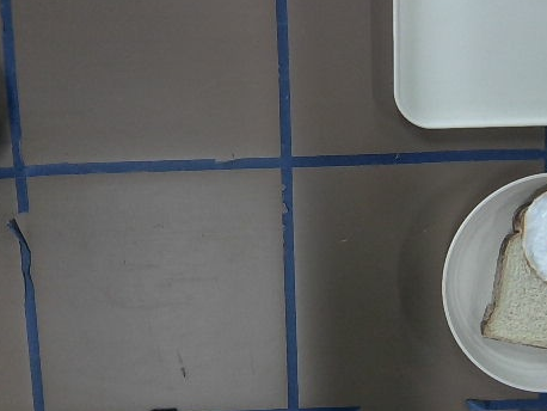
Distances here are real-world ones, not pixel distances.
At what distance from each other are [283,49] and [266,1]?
4.4 centimetres

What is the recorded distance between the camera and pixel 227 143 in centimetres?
51.0

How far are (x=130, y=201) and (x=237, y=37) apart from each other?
177 millimetres

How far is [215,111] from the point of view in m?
0.508

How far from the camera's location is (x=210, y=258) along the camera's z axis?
1.701 feet

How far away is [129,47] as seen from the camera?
50.6cm

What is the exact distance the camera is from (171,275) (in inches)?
20.52

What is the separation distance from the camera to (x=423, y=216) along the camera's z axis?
507mm

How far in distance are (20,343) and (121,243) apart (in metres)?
0.137

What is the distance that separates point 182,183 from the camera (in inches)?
20.24

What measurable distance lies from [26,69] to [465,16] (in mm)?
396

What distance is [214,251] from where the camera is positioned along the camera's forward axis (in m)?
0.518

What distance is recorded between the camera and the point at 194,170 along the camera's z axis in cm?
51.3

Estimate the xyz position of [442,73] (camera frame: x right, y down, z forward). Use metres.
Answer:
(0.152, -0.119, 0.494)

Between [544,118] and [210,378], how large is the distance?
392mm

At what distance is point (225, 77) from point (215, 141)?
0.058m

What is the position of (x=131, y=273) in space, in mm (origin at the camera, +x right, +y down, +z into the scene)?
(-132, 63, 523)

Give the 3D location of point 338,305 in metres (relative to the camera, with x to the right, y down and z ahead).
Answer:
(0.061, 0.094, 0.517)
